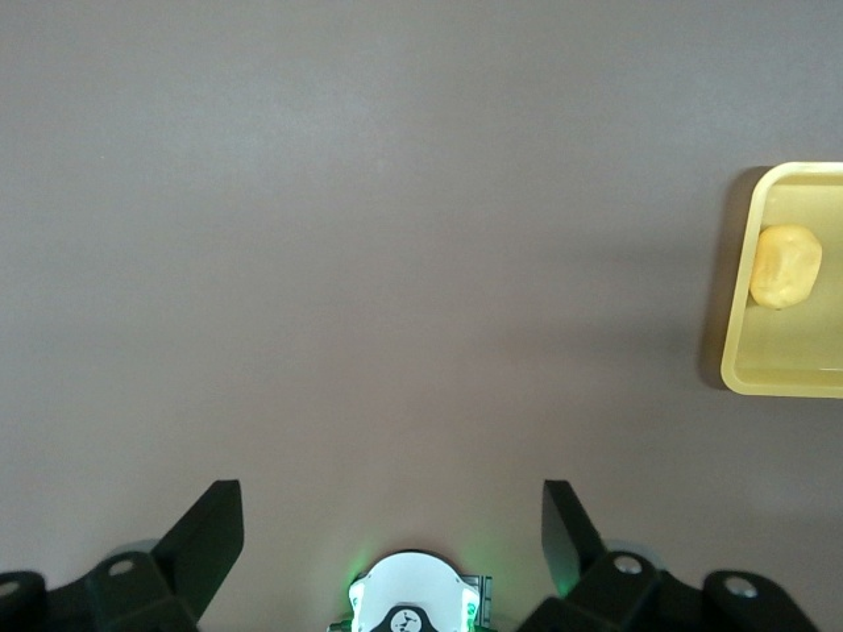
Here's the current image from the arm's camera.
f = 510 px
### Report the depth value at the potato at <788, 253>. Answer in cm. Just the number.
53

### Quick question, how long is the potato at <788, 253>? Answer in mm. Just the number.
91

